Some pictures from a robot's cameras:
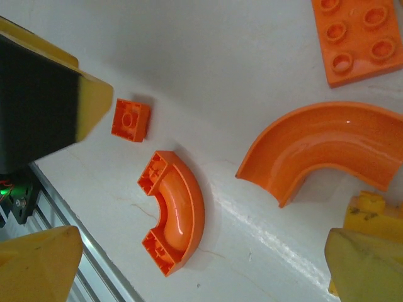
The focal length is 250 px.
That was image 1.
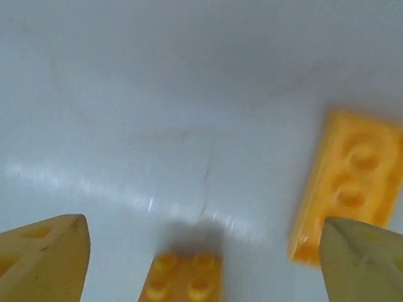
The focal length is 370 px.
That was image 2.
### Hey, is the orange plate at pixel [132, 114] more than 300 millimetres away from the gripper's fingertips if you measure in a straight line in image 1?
No.

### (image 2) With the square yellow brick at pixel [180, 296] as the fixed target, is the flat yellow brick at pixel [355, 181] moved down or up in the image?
Down.

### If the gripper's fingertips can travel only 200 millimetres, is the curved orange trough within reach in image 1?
Yes.

